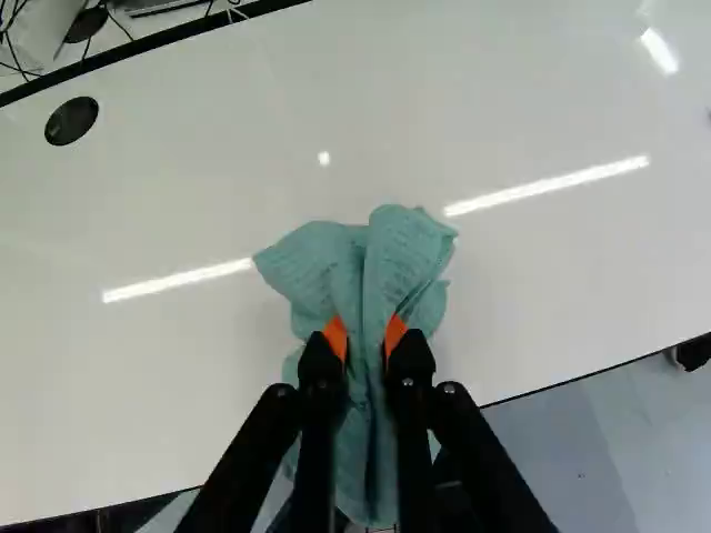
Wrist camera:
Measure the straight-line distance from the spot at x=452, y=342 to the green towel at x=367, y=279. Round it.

~14 centimetres

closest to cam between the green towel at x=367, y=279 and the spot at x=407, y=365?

the spot at x=407, y=365

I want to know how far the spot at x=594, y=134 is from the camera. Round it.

~30 centimetres

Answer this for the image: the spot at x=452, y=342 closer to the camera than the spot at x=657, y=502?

yes

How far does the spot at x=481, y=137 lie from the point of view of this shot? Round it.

~31 centimetres

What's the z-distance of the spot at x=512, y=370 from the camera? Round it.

~24 centimetres

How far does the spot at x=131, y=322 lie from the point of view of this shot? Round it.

~28 centimetres

